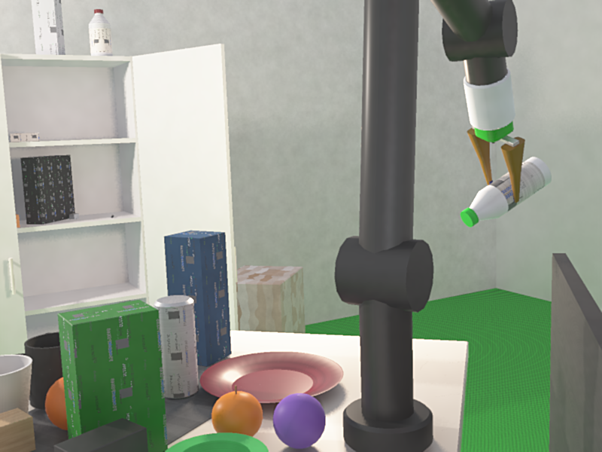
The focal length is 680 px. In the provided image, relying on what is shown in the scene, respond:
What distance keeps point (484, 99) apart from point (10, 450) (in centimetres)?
77.2

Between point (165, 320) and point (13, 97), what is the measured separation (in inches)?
66.67

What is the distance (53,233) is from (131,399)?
1.80m

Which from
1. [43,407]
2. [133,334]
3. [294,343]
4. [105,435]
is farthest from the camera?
[294,343]

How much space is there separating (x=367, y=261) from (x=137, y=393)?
0.953ft

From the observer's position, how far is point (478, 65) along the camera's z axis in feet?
3.15

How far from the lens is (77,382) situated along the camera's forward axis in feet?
2.31

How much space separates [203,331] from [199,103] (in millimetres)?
1196

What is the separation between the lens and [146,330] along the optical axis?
2.426ft

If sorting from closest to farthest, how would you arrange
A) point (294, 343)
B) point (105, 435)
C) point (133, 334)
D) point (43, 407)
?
point (105, 435) < point (133, 334) < point (43, 407) < point (294, 343)

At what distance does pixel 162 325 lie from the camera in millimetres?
898

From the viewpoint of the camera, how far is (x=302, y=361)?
101.4cm

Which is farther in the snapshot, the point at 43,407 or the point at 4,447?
the point at 43,407

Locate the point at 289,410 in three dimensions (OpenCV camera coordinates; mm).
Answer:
(-13, 204, 744)

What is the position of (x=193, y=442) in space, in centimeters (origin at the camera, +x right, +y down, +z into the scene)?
(-11.7, 23.5, 73.5)

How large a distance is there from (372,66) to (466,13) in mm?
230

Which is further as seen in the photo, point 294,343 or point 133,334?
point 294,343

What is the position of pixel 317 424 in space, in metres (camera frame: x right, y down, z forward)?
(0.019, 0.218, 0.744)

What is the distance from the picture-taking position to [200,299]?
3.369ft

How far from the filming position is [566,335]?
88.5 cm

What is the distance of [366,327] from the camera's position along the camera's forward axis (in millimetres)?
741

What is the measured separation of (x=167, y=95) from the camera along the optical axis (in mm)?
2168
